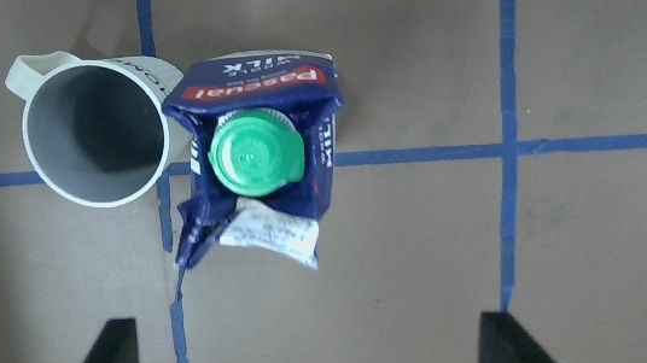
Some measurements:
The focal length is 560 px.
Input: how far is the white ceramic mug near x=100, y=140 away from the gripper tips
[centimetres]
Output: 25.8
